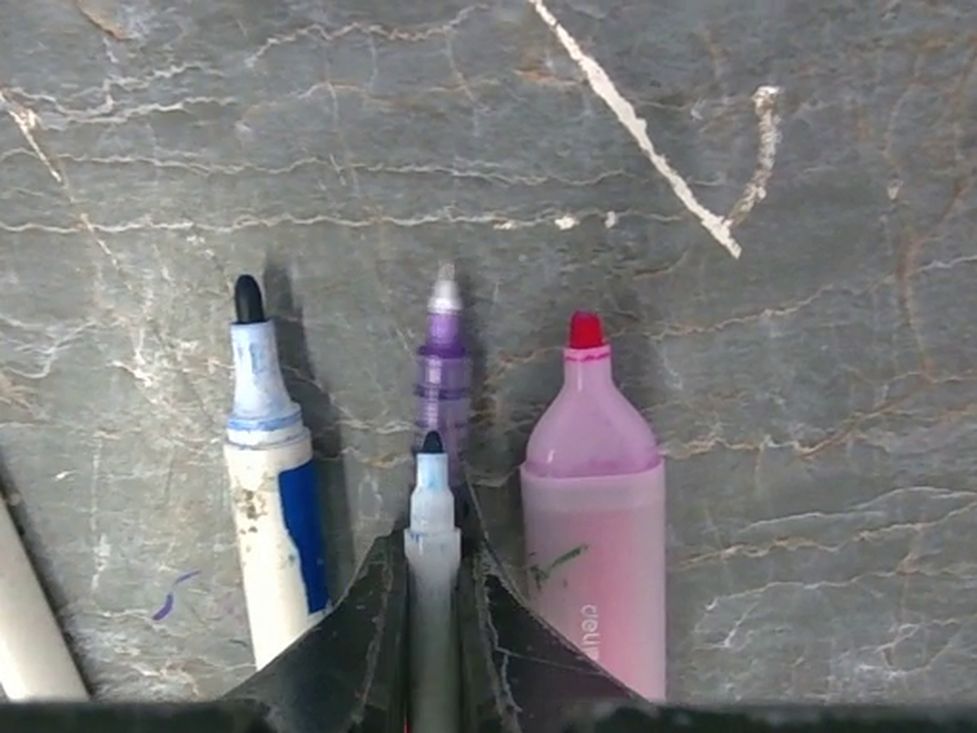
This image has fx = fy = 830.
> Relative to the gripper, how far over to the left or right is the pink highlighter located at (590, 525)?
Right: 2.6 centimeters
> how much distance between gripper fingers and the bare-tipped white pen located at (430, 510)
Roughly 1.9 centimeters
